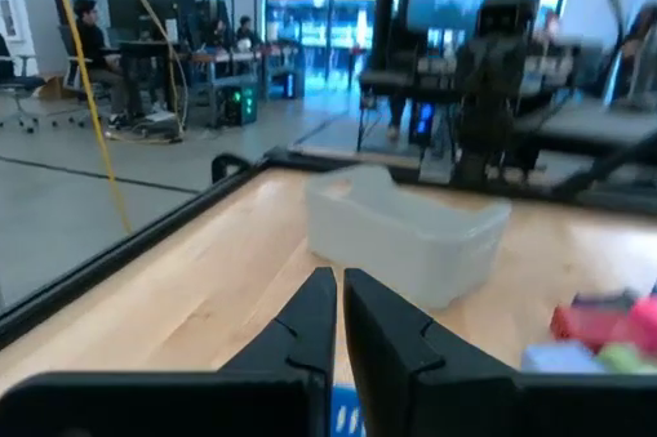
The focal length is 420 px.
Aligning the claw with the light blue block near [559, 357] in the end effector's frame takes 18.6 centimetres right and 15.5 centimetres down.
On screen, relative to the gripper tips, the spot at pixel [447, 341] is lower.
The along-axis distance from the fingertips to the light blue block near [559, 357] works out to 15.8 centimetres.
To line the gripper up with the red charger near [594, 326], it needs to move 23.6 centimetres right.
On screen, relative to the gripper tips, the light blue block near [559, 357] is lower.
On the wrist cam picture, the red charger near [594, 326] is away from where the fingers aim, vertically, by 15.4 centimetres down.
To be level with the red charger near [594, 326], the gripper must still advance 19.4 centimetres.
